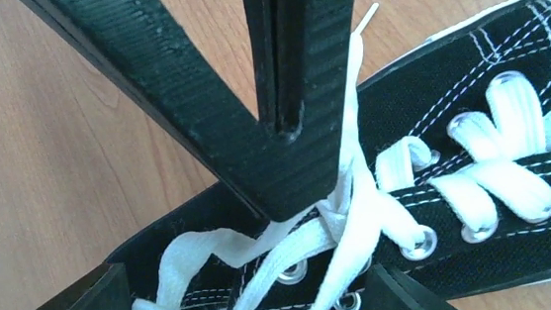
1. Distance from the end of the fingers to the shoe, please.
5.7 centimetres
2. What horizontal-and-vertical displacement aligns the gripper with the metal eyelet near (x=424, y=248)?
4.7 centimetres right, 0.6 centimetres up
